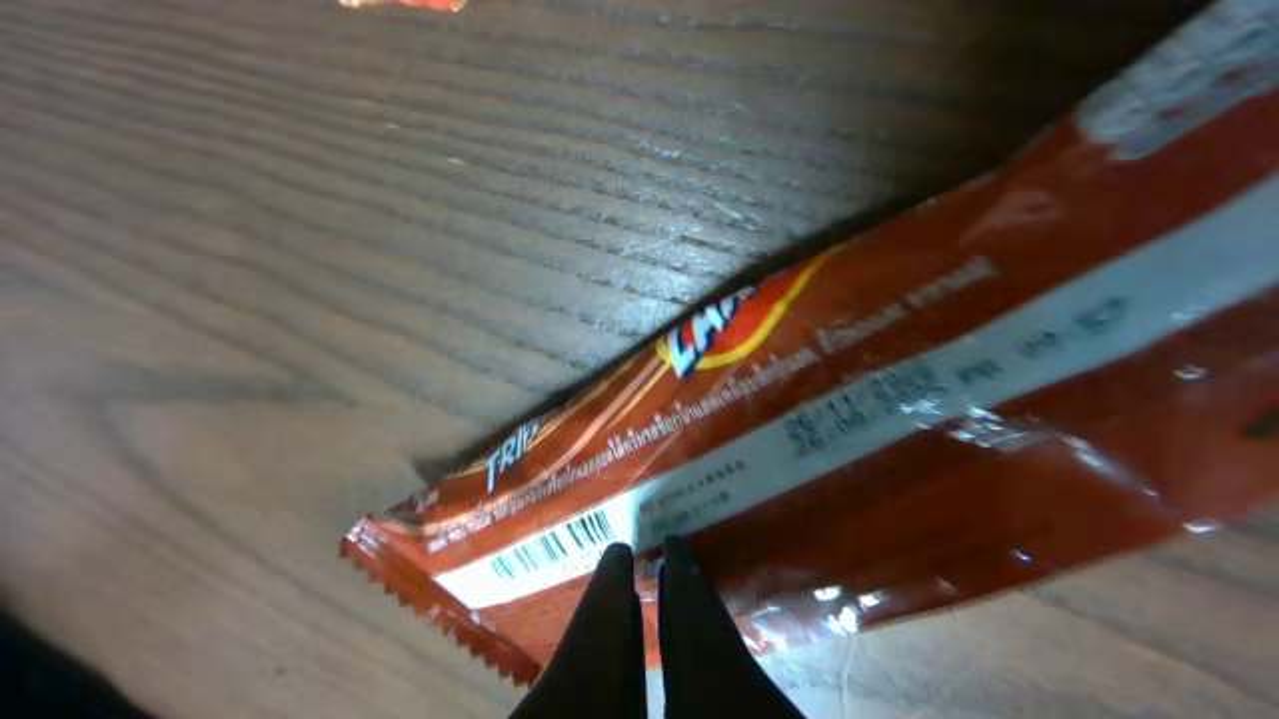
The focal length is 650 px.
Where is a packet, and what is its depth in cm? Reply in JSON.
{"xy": [962, 410], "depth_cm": 8.5}
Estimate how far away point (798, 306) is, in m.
0.090
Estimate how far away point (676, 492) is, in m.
0.104
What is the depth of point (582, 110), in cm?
9.9
